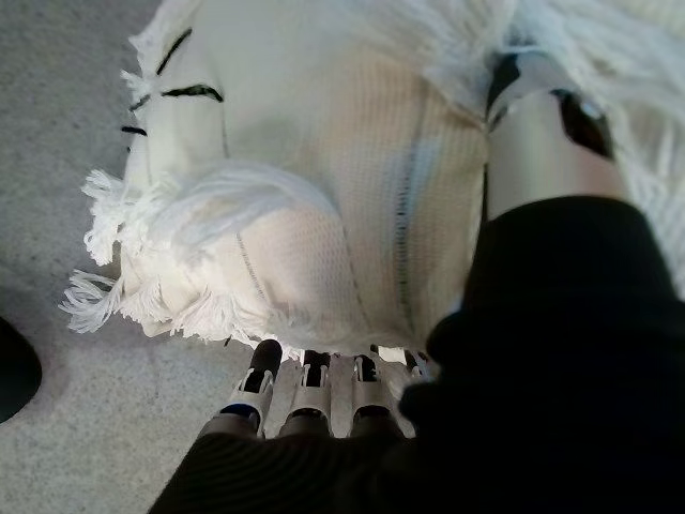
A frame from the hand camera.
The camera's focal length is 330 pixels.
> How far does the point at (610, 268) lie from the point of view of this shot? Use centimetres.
4.4
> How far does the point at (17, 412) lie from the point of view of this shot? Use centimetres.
25.4
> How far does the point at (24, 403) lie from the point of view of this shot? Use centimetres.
25.1
